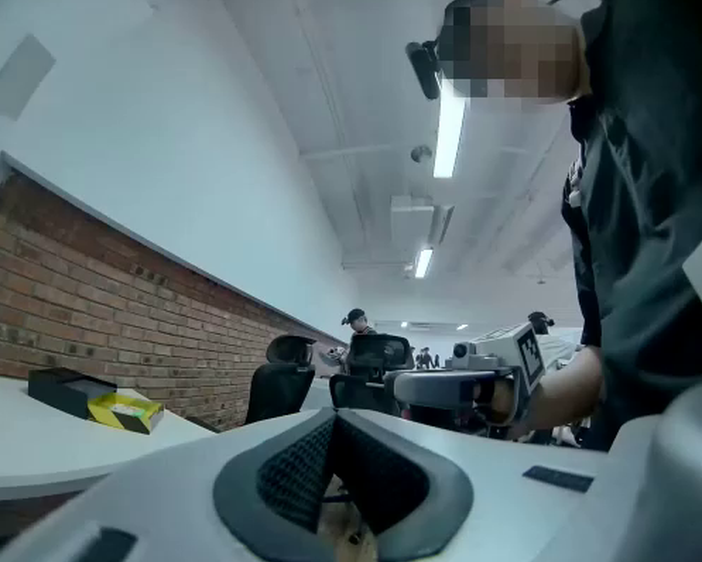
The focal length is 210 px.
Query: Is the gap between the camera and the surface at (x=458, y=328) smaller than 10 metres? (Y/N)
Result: Y
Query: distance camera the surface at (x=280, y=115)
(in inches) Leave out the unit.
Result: 73.3
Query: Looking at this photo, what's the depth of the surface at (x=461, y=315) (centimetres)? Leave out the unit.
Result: 472.7
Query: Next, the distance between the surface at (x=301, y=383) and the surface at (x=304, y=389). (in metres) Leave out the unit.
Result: 0.070
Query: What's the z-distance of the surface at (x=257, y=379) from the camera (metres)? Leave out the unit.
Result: 0.822
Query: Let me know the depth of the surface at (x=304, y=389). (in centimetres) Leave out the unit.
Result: 115.4
